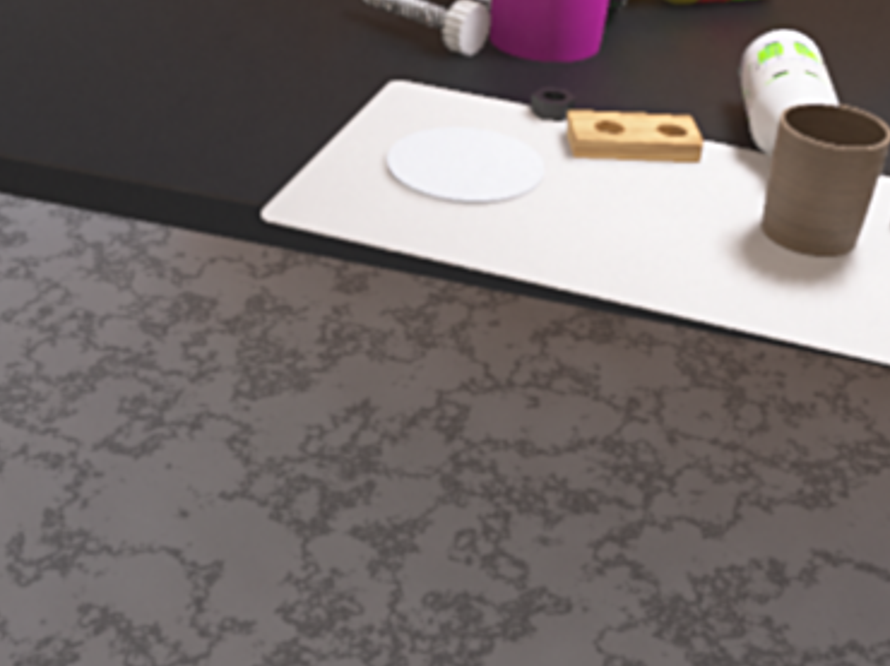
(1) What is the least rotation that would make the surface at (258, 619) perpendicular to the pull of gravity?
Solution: ~0°
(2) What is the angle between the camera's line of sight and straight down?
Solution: ~55°
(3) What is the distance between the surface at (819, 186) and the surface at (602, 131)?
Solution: ~17.4 centimeters
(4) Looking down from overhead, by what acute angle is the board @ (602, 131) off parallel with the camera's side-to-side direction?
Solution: ~2°
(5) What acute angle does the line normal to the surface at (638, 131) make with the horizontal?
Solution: ~88°
